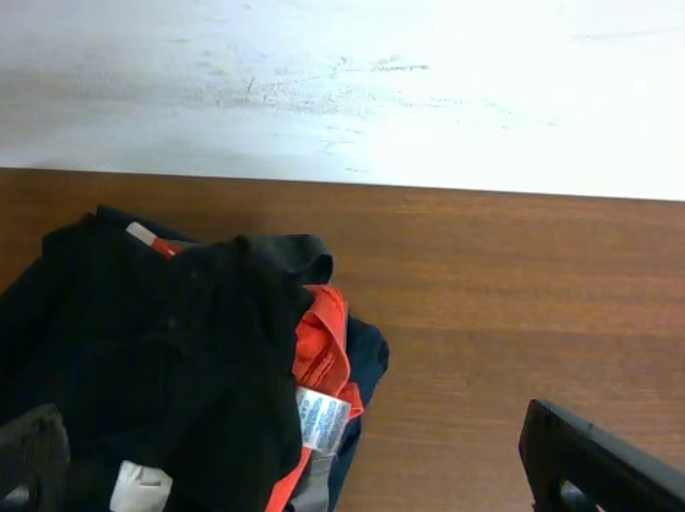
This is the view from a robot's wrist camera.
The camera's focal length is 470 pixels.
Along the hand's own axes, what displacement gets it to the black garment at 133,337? 4 inches to the left; 4 inches down; 7 inches forward.
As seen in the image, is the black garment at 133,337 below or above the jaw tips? Above.
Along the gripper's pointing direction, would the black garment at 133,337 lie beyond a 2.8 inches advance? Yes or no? yes
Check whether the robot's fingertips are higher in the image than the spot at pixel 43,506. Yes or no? Yes.
